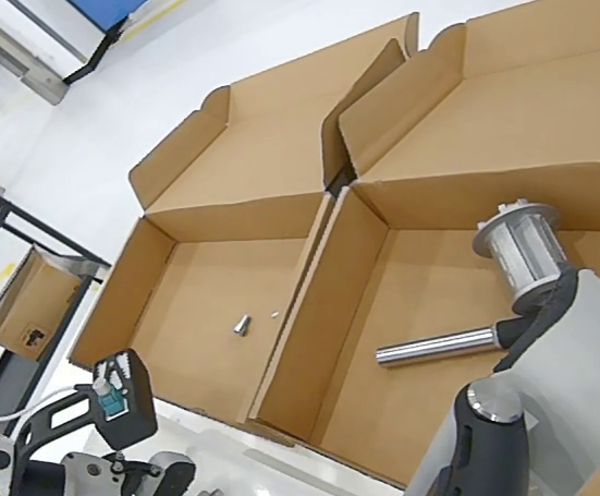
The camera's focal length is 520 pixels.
Question: Measured from the camera, is the surface at column 321, row 59 farther than the flanged spool at column 524, row 246?
1. No
2. Yes
Answer: 2.

Question: the depth at the surface at column 553, row 133?
1. 37.7cm
2. 257.5cm
3. 71.5cm
4. 135.7cm
Answer: 1.

Question: How far would I have to move to get from the surface at column 473, row 214 to the surface at column 138, row 144 in a straight line?
1. 406.2cm
2. 265.8cm
Answer: 2.

